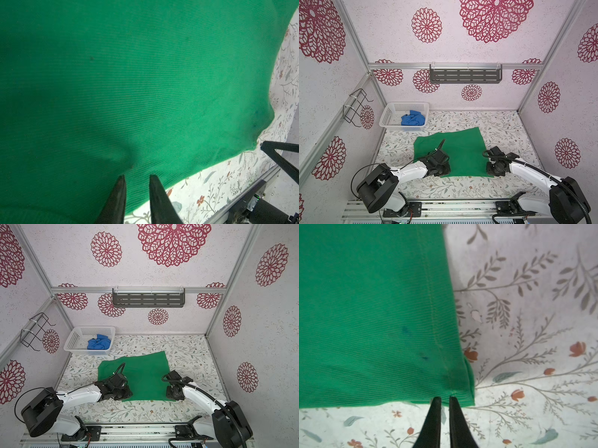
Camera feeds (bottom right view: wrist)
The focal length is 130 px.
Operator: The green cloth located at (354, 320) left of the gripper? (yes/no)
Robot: Yes.
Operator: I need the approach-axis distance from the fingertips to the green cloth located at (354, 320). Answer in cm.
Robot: 2.4 cm.
